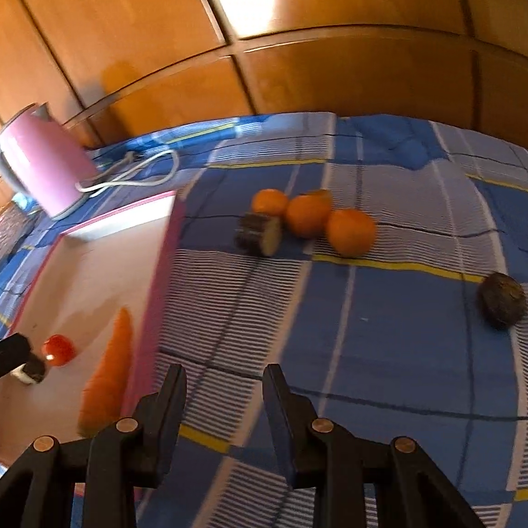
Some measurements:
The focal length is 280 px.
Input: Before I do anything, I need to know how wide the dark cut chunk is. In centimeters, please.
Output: approximately 3.9 centimetres
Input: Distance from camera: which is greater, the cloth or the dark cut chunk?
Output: the dark cut chunk
